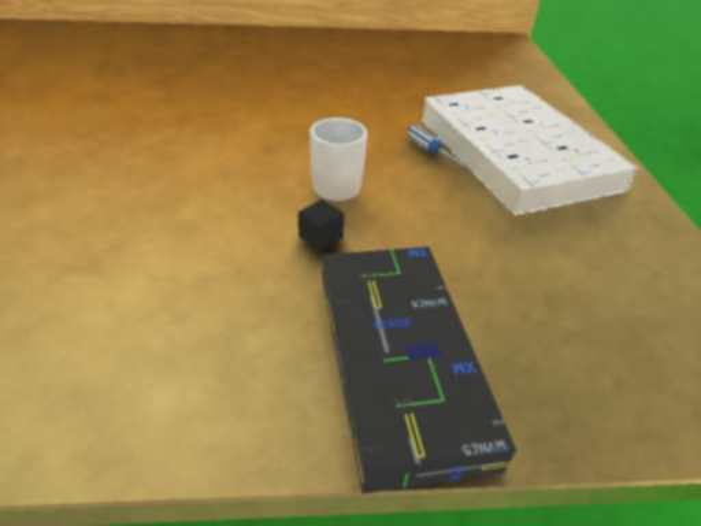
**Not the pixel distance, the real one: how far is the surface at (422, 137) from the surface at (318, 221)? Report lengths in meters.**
0.24

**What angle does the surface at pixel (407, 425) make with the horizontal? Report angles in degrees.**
0

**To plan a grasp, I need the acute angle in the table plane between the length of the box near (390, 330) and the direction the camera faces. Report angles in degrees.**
12

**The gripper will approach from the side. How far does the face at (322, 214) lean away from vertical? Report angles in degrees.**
89

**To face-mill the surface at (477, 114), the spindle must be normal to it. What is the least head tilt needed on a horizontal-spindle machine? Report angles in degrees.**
90

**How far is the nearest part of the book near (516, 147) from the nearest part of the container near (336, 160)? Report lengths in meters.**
0.14

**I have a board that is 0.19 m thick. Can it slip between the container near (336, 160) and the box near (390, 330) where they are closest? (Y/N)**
N.

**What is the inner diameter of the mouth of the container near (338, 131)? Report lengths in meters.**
0.05

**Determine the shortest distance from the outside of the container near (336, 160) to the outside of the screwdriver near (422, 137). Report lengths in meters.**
0.11

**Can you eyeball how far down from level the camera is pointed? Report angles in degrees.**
42

